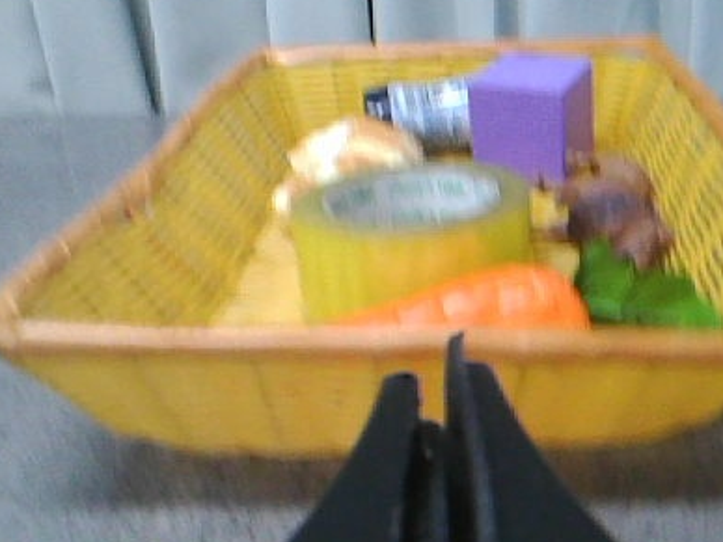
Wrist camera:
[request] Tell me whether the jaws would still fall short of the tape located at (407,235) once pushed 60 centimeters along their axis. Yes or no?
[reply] No
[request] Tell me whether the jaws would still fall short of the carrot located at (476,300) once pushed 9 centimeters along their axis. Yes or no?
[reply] Yes
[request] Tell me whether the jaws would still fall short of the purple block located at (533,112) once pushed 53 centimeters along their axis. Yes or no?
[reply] No
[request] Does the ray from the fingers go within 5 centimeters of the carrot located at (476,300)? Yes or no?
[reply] No
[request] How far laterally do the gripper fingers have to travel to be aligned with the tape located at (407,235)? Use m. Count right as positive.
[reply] -0.011
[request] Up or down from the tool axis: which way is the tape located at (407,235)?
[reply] down
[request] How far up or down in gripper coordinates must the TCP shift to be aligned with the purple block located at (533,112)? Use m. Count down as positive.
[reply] 0.075
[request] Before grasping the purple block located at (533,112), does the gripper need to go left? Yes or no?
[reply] No
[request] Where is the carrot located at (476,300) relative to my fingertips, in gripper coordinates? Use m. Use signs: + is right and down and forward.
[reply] [0.016, 0.091, 0.213]
